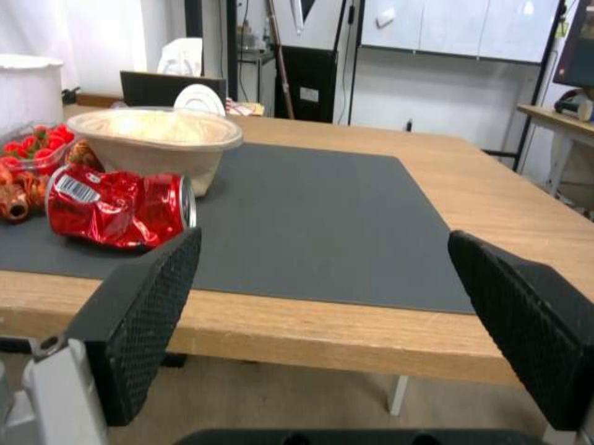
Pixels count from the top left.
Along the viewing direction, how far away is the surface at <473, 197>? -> 0.454 m, roughly.
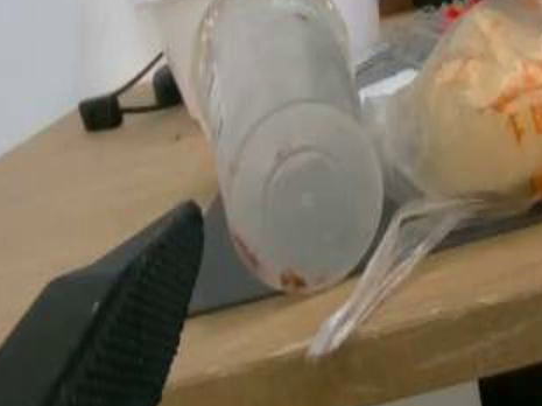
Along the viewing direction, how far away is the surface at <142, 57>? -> 0.870 m, roughly.
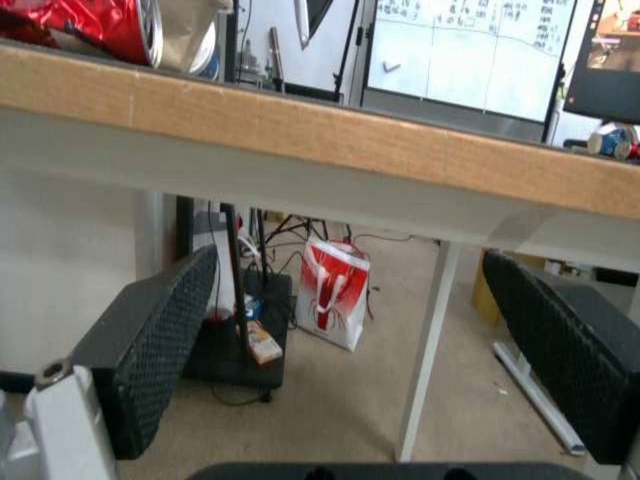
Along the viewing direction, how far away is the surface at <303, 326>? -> 1.433 m, roughly.
